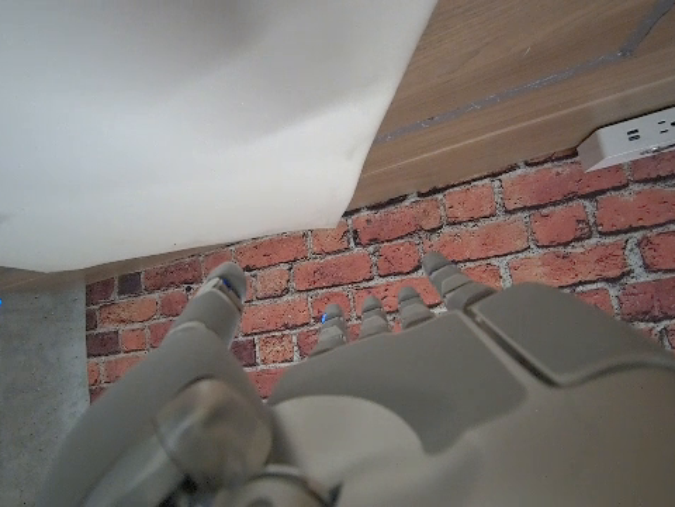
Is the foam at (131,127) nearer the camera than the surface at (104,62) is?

no

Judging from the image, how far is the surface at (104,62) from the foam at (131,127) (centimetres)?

6.8 cm

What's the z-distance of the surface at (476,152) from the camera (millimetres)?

493 mm

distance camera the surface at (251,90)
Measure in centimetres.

24.5 cm

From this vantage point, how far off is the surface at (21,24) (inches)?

6.3 in

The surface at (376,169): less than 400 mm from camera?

no

